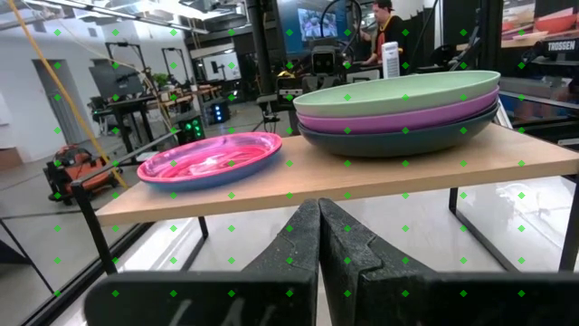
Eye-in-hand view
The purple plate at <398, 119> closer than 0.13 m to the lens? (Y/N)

N

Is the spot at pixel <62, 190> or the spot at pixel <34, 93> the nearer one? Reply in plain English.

Going with the spot at pixel <62, 190>.

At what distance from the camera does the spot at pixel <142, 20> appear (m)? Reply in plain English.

Roughly 4.47 m from the viewpoint.

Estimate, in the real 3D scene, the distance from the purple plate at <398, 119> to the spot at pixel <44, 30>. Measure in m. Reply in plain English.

Just about 5.69 m.

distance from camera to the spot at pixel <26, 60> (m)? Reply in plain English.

Roughly 4.30 m from the viewpoint.

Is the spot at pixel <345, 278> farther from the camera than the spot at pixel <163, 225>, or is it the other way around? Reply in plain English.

It's the spot at pixel <163, 225>.

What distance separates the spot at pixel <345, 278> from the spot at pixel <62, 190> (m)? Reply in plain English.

Straight line: 4.11 m.

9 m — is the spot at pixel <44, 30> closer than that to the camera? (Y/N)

Y

